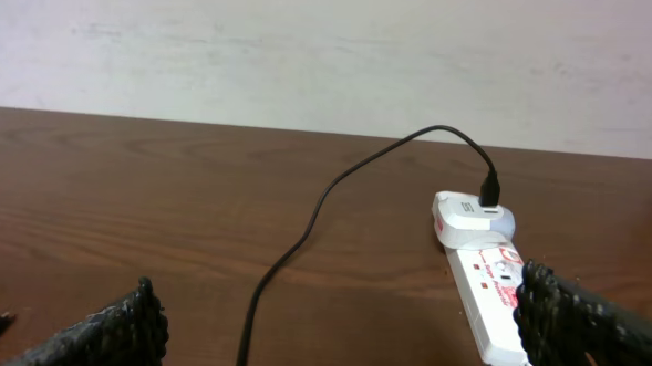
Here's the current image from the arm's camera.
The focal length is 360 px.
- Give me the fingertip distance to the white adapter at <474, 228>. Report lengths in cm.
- 26.5 centimeters
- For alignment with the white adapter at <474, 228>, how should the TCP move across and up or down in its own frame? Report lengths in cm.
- right by 12.9 centimeters, down by 10.3 centimeters
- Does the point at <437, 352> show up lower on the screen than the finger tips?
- yes
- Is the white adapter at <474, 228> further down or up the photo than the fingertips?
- up
